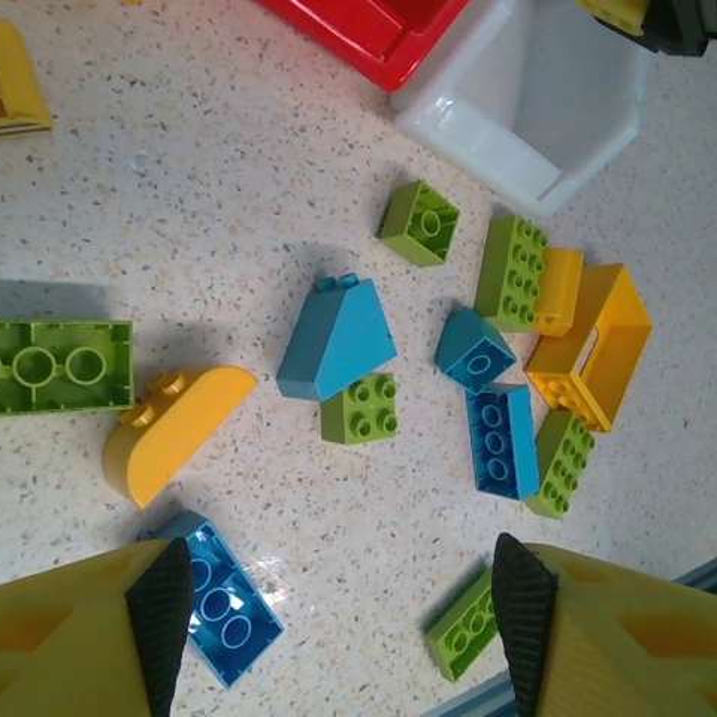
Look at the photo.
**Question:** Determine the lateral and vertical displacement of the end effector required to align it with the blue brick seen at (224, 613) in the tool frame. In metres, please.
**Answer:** 0.05 m to the left, 0.12 m down

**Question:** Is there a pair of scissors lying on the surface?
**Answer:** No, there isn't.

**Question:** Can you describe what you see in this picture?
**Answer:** Green, blue and yellow-orange toy building bricks are scattered on a pale speckled surface, with a red container and a whitish one near the top and gripper fingers at the edges.

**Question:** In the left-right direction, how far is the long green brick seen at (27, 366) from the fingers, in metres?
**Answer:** 0.10 m to the left

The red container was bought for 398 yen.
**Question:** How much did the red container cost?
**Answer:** The red container cost 398 yen.

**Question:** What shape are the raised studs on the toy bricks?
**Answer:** Round.

